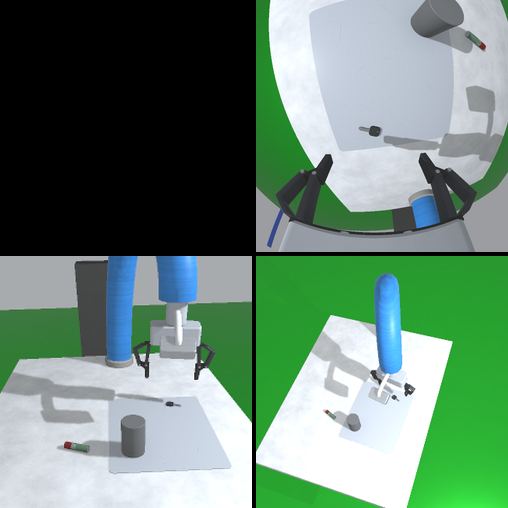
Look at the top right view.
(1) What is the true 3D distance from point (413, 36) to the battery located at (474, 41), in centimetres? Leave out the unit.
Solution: 12.3
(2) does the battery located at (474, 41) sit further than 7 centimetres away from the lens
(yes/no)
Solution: yes
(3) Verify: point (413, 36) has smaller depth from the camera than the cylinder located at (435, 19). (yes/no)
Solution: no
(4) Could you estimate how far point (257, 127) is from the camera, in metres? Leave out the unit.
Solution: 0.909
